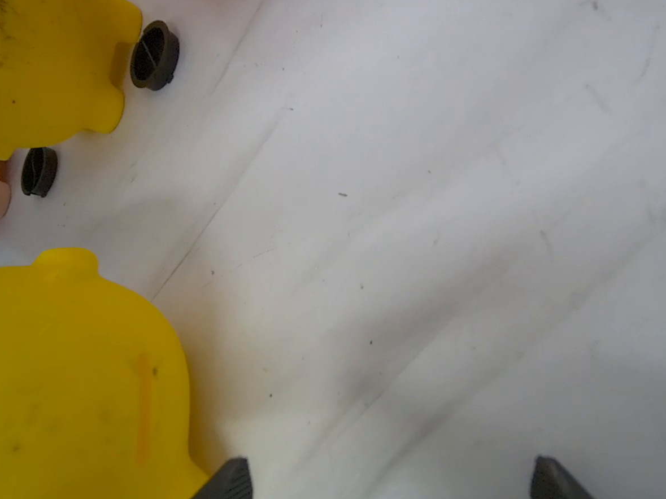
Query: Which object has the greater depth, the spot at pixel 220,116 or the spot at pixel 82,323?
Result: the spot at pixel 220,116
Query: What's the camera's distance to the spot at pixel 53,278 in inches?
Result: 4.8 inches
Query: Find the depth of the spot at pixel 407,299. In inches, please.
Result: 4.8 inches
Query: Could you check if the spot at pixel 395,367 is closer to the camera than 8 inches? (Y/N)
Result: Y
